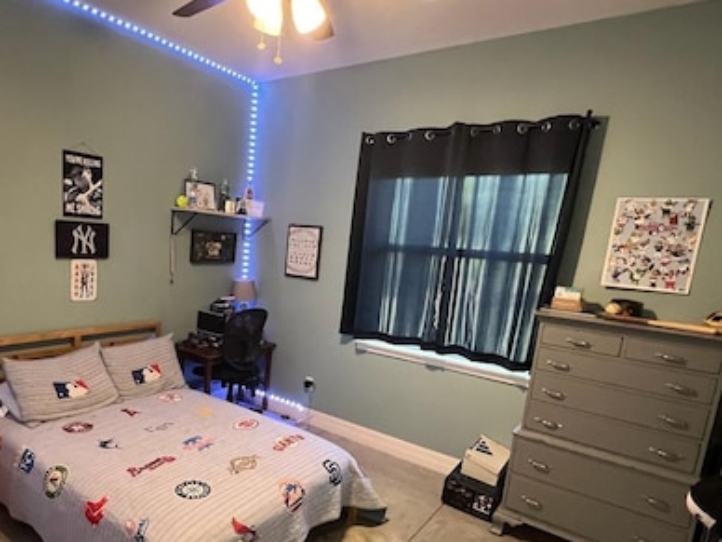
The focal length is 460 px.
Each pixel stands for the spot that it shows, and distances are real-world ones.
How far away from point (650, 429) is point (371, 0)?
247 cm

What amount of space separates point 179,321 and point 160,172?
1122 mm

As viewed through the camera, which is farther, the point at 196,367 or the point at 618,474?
the point at 196,367

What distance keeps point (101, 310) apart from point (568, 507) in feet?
9.77

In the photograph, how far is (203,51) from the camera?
10.9ft

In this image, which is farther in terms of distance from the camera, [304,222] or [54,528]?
[304,222]

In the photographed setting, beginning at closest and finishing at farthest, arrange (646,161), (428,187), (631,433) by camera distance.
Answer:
(631,433)
(646,161)
(428,187)

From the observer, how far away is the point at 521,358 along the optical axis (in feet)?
9.47

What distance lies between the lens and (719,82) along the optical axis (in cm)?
259

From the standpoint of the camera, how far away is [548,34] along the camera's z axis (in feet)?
9.63

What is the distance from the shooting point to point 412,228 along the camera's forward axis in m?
3.27

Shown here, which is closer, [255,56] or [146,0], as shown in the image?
[146,0]

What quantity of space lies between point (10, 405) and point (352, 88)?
3.00 metres

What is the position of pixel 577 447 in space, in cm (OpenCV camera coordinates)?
(104, 89, 238)

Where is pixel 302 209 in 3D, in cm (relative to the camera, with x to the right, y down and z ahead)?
(-51, -46, 370)

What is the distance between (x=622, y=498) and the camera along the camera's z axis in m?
2.29

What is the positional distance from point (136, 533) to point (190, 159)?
106 inches

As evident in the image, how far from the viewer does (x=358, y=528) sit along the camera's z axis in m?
2.35

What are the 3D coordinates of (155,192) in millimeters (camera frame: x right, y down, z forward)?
(-1486, -544, 3165)

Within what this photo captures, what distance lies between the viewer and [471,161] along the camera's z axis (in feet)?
10.0

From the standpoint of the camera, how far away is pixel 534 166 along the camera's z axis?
2879 mm

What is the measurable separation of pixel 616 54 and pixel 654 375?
1.64 m

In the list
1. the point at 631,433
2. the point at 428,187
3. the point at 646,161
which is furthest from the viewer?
the point at 428,187
